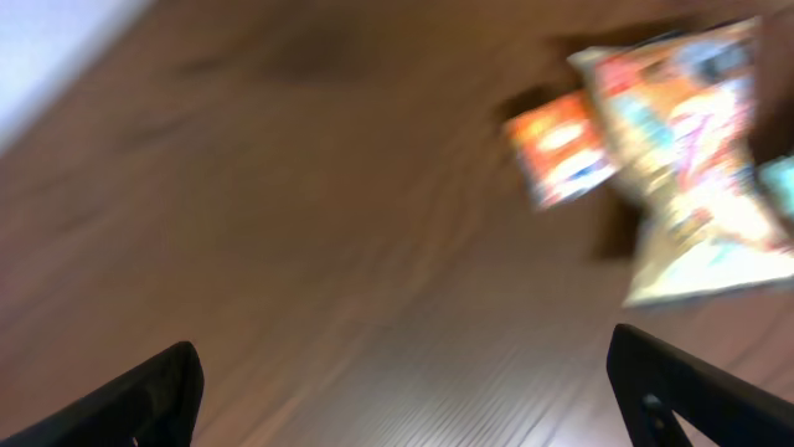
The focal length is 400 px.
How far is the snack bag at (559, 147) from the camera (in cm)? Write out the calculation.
Actual size ≈ 8.0 cm
Edges: (541, 107), (580, 194)
Size in the image = √((580 − 541)² + (194 − 107)²) = 95 px
Distance = focal length × actual size ÷ size in the image = 400 × 8.0 ÷ 95 = 33.7 cm
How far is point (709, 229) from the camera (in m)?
0.293
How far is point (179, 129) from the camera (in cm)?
35.0
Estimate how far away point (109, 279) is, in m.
0.342
